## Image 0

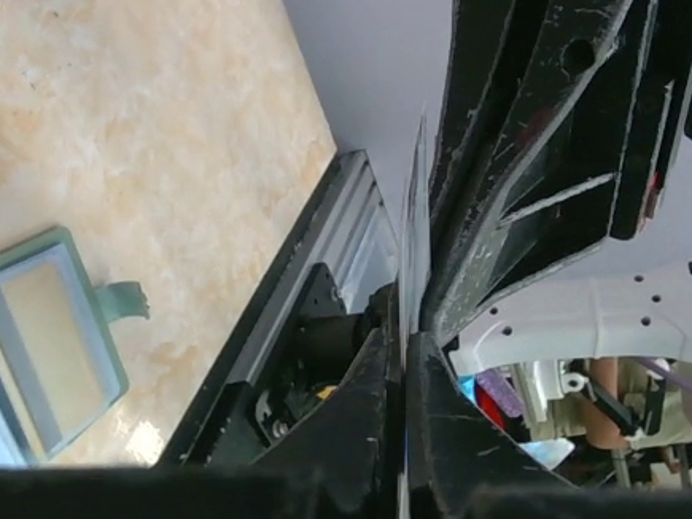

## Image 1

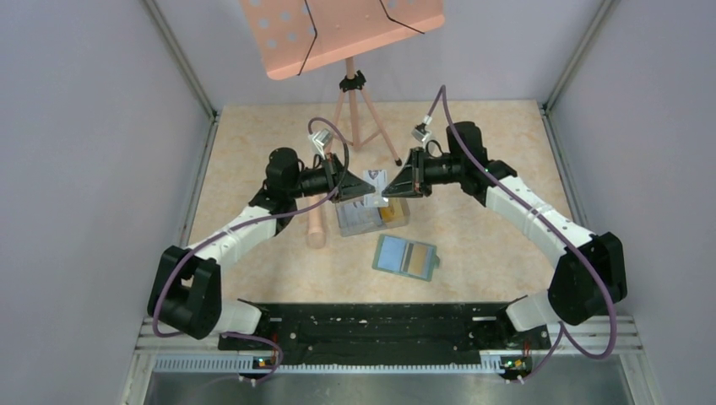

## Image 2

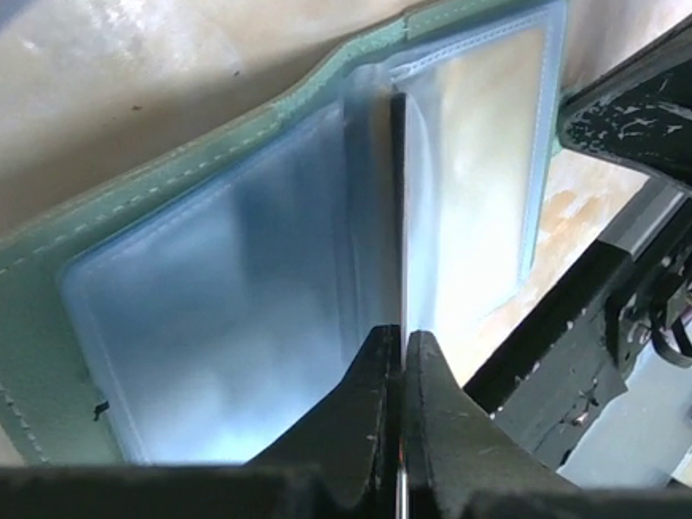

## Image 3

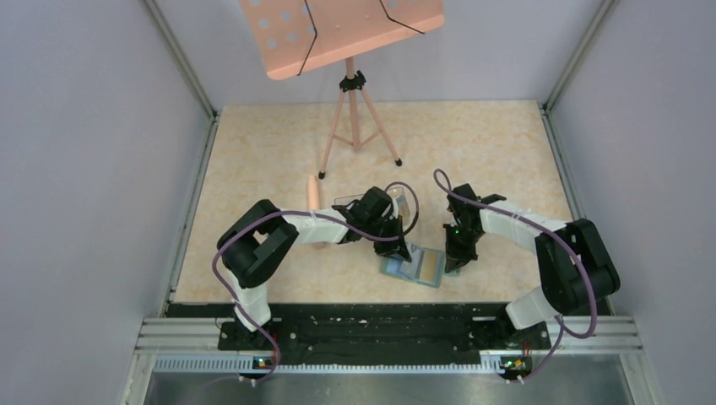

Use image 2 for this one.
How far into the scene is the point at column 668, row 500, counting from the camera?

1.2 inches

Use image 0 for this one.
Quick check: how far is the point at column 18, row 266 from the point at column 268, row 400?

9.7 inches

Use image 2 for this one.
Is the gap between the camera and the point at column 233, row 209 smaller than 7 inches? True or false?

true

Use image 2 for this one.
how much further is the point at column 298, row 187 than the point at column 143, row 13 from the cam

1.4 inches

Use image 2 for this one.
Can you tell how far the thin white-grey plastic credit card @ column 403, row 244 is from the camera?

6.7 inches

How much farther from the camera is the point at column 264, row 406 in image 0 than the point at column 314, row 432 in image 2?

18.0 inches

